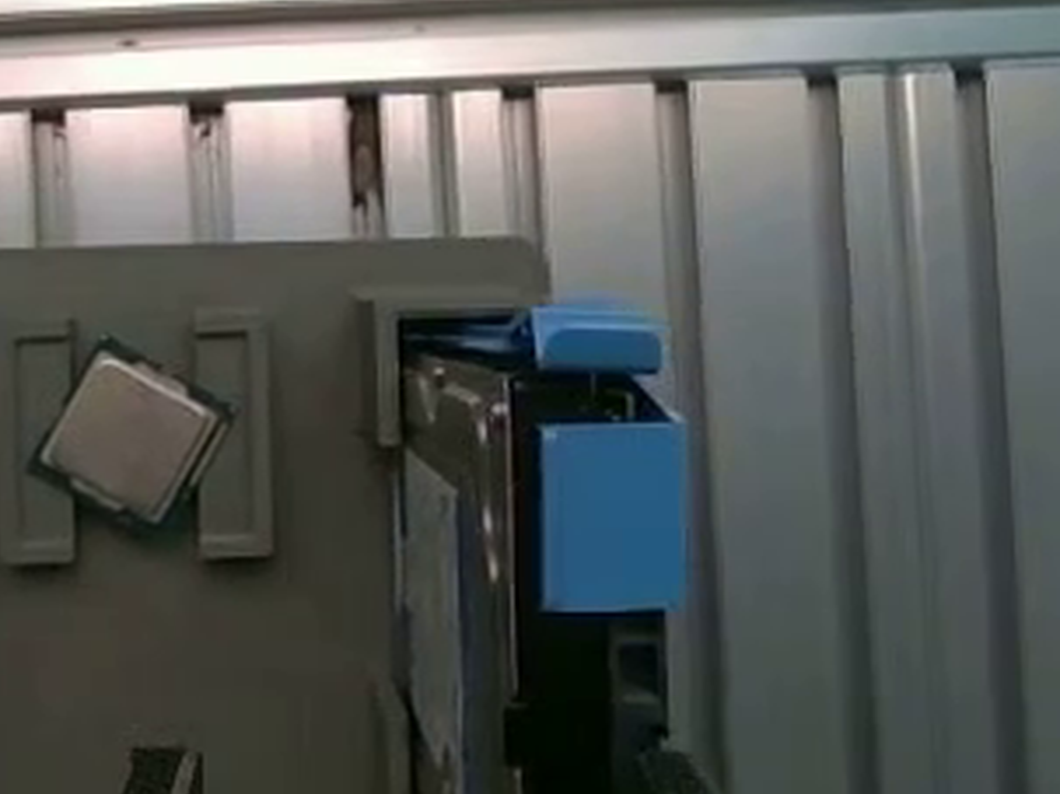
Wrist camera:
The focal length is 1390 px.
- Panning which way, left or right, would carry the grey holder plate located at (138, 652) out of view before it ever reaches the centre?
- Right
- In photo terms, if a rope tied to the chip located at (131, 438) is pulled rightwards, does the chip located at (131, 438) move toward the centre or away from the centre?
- Toward the centre
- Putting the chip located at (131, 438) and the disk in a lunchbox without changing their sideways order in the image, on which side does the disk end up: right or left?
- Right
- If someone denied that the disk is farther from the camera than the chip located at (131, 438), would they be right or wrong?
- Right
